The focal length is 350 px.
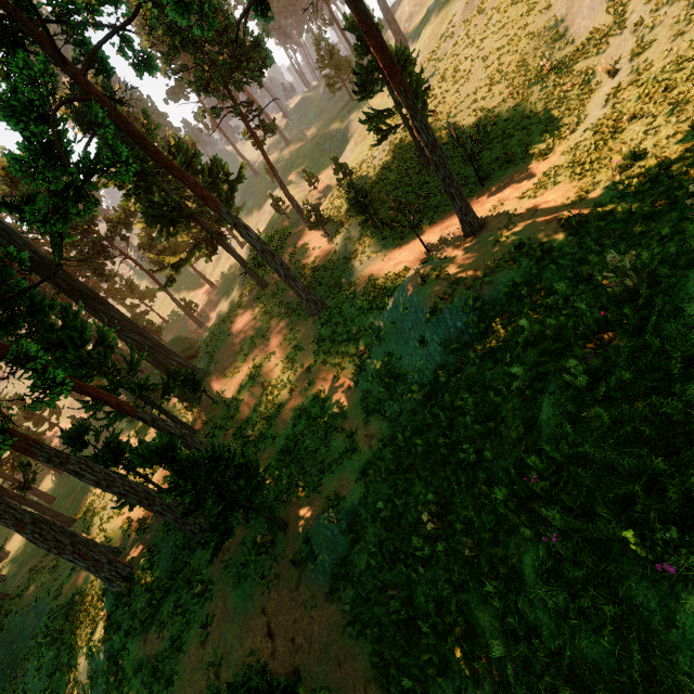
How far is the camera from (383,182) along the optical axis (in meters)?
25.4

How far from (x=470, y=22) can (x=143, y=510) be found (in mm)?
38881

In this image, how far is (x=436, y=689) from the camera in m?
7.35

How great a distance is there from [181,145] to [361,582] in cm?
3124

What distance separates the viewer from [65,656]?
16.7m

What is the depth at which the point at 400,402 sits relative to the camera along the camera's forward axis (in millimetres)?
12898

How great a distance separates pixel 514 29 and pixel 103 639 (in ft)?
122

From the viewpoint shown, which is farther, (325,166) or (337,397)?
(325,166)

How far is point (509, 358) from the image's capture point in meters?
8.45

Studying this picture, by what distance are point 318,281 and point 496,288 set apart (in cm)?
1660

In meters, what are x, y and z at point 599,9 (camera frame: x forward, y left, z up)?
(16.02, -11.64, 15.59)

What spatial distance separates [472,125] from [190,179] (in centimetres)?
1676

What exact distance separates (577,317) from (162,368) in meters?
27.1

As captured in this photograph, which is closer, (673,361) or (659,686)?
(659,686)

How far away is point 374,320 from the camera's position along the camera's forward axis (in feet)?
57.9

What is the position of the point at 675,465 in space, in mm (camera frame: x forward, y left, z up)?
(3189, -3015, -1091)

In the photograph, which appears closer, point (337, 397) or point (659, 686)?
point (659, 686)

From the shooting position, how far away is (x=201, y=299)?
5547 cm

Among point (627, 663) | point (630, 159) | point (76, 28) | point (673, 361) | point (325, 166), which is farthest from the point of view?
point (325, 166)

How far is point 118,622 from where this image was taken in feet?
47.0

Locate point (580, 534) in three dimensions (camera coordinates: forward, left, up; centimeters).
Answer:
(383, -258, -206)

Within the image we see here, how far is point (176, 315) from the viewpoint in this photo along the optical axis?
189 ft

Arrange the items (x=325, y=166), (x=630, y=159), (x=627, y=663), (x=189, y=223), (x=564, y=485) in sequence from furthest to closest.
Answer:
(x=325, y=166) > (x=189, y=223) > (x=630, y=159) > (x=564, y=485) > (x=627, y=663)
